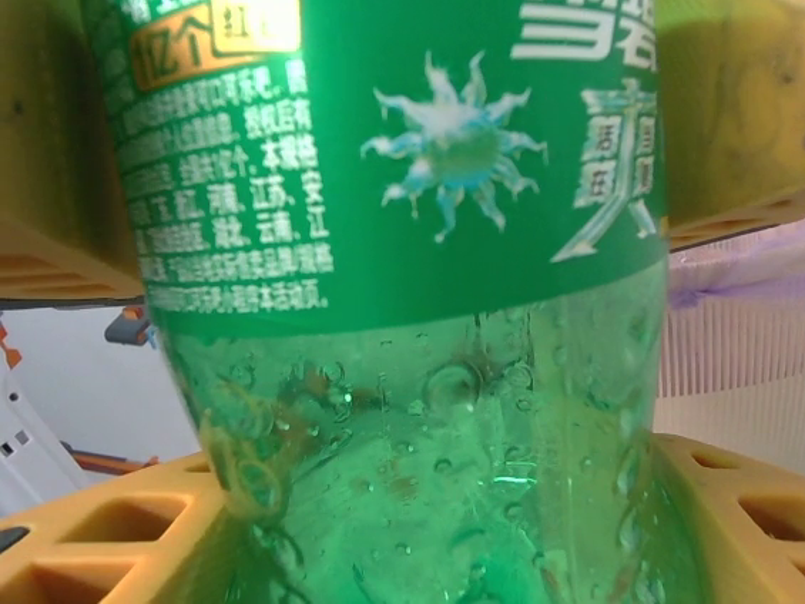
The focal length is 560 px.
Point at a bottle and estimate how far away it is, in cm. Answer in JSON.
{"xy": [388, 127], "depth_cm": 5.2}
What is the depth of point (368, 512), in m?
0.060
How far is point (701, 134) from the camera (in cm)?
7.2
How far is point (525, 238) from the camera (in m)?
0.057
